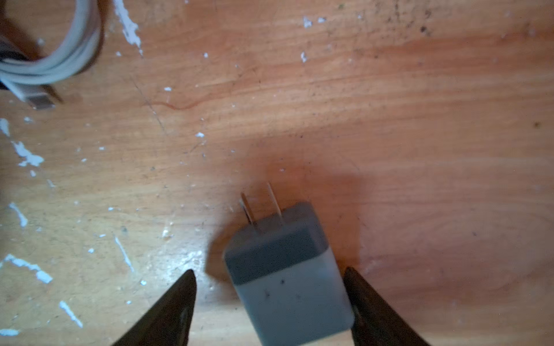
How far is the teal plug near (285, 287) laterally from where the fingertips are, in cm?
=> 0.5 centimetres to the right.
